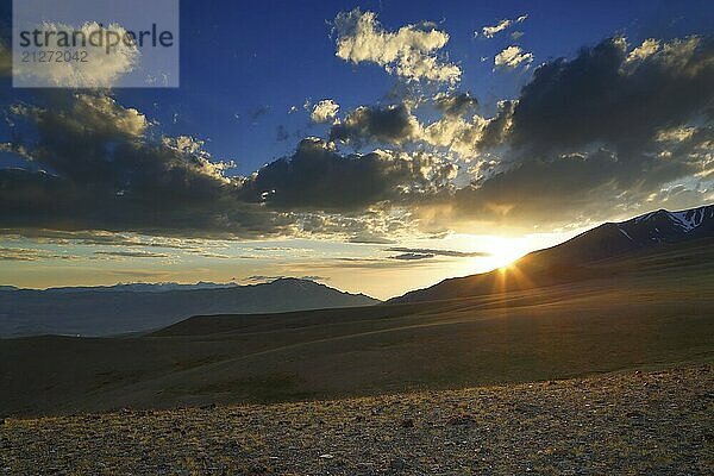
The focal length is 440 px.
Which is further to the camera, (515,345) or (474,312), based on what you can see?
(474,312)

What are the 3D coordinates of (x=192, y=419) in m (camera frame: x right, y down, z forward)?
(-7.65, 8.42, 20.36)

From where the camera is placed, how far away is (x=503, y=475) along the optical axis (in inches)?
457

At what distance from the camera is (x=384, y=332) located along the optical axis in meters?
52.2

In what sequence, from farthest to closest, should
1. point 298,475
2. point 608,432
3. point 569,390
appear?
point 569,390
point 608,432
point 298,475

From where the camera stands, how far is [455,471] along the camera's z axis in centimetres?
1202

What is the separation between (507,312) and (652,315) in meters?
20.5

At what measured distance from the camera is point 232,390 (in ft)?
110

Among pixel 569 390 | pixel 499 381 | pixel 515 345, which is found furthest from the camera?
pixel 515 345

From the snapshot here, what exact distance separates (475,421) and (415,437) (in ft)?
9.22

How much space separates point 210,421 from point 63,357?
55014mm

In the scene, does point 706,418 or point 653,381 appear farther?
point 653,381

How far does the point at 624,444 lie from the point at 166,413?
20653 mm

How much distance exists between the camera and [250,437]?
16.5m

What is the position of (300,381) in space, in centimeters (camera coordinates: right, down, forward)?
(-438, 1112, 3403)

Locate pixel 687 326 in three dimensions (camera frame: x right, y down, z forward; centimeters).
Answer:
(2991, 803, 3975)

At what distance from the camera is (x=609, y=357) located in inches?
1294

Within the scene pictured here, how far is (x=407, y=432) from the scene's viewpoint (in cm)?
1606

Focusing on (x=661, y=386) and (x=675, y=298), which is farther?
(x=675, y=298)

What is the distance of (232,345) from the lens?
6162 cm

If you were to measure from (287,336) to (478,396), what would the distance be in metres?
48.3

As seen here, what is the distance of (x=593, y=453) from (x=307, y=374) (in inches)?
1016

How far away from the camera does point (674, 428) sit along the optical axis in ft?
47.1
